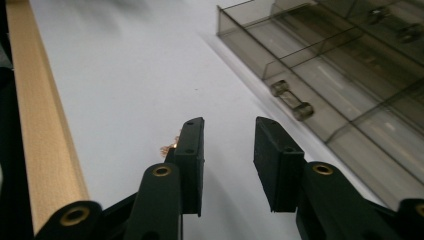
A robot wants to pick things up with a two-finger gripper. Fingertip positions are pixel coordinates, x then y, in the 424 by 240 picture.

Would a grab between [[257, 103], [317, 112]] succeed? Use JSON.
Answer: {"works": true}

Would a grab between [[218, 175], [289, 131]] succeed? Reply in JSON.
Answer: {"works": false, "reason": "misses"}

